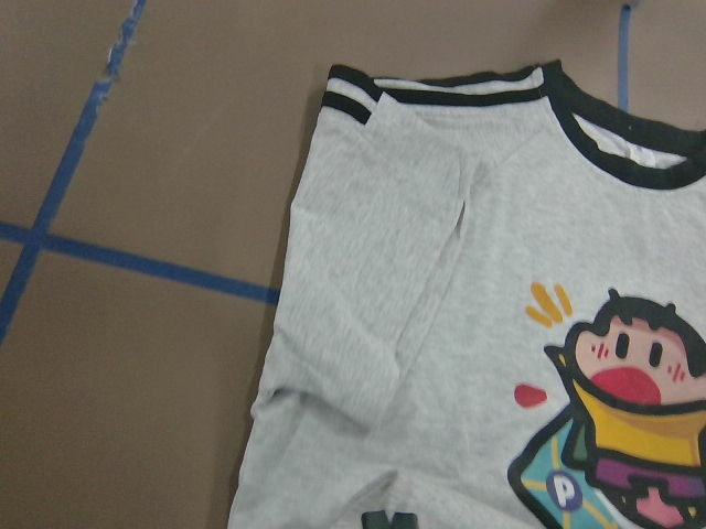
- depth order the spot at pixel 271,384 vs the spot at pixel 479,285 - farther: the spot at pixel 479,285
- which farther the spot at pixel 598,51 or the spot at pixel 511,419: the spot at pixel 598,51
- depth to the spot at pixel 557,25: 0.458 m
